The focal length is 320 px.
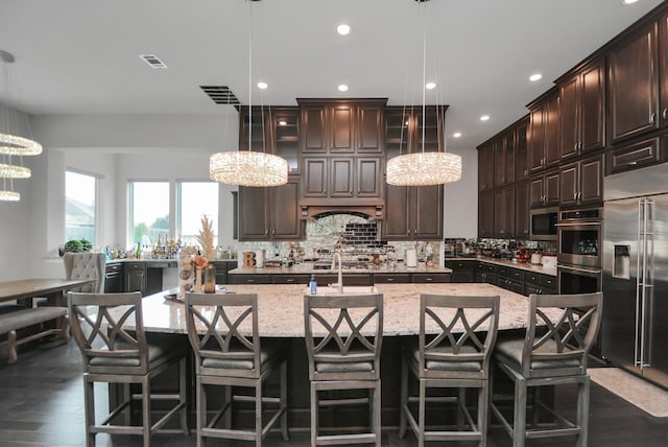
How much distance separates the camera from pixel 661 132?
267cm

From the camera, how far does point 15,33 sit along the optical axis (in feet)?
9.89

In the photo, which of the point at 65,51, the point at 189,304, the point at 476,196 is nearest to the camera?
the point at 189,304

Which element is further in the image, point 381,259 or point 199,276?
point 381,259

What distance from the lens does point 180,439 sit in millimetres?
2139

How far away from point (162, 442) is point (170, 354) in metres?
0.58

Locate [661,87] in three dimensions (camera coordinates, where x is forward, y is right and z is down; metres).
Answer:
(2.66, 2.71, -1.13)

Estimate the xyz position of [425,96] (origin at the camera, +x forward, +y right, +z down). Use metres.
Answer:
(4.32, 1.23, -1.71)

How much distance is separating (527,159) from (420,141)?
160 cm

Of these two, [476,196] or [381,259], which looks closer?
[381,259]

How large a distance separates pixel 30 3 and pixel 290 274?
3.63m

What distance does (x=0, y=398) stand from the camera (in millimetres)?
2645

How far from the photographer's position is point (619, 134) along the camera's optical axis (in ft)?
10.0

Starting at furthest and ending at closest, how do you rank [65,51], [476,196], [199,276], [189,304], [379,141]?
[476,196]
[379,141]
[65,51]
[199,276]
[189,304]

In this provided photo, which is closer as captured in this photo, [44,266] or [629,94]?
[629,94]

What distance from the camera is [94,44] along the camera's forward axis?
3.16m

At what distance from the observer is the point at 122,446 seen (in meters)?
2.07

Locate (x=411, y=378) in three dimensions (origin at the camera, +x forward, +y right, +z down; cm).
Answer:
(229, 56, 111)

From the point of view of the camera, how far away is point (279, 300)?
8.48ft

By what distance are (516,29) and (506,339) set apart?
8.78 ft

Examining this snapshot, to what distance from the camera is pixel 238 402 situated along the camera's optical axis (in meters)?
2.26

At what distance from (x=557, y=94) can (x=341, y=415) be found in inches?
170

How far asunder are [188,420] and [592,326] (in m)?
2.67
